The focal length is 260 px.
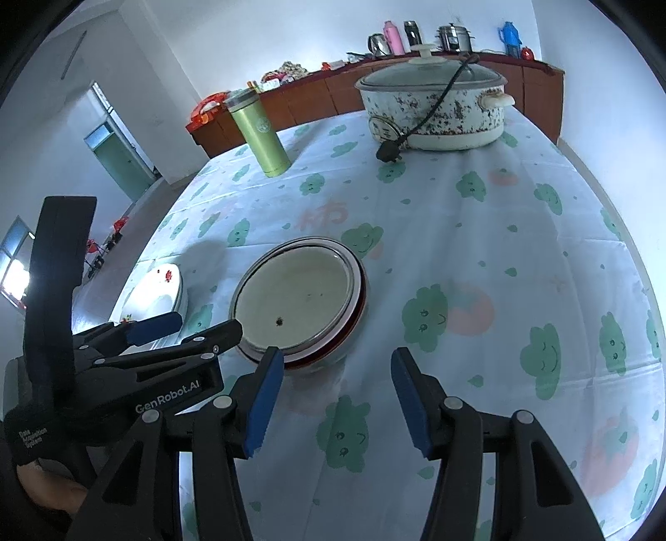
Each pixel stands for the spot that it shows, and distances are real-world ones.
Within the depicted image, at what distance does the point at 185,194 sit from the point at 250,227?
1.464 ft

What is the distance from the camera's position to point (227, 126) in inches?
81.33

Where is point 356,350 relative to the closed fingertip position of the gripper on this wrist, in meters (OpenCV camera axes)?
(0.018, 0.022, 0.101)

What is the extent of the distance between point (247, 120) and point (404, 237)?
360 mm

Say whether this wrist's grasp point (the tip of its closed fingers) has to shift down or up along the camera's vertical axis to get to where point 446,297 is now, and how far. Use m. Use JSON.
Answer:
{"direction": "up", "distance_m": 0.026}

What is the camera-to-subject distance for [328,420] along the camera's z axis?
0.20 m

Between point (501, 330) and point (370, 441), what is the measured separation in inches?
5.90

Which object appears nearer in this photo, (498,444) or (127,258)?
(498,444)

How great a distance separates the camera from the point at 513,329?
189 mm

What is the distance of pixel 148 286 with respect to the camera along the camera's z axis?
36.3 cm

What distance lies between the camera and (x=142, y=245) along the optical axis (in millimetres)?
2692

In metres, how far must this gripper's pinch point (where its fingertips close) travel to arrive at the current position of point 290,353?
0.06

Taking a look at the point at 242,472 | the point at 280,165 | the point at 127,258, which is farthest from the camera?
the point at 127,258

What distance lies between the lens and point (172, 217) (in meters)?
0.58

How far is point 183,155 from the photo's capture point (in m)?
2.87

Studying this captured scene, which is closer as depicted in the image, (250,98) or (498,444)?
(498,444)

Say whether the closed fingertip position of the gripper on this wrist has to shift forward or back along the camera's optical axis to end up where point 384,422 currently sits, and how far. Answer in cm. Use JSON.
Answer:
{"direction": "forward", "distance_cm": 5.7}

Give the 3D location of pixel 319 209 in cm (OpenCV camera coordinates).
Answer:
(-2.3, -11.4, 36.4)

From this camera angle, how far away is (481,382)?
177mm

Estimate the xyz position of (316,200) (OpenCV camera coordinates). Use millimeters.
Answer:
(-29, -134, 379)

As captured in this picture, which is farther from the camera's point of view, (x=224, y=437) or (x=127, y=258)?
(x=127, y=258)

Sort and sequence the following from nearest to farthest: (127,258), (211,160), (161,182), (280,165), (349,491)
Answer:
(349,491) → (280,165) → (211,160) → (127,258) → (161,182)

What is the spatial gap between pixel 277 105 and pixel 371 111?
2098 millimetres

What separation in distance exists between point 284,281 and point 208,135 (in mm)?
2839

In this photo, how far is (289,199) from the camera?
40.8cm

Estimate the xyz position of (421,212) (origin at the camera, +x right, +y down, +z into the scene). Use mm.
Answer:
(107, -93, 299)

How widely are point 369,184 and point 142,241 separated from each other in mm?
3631
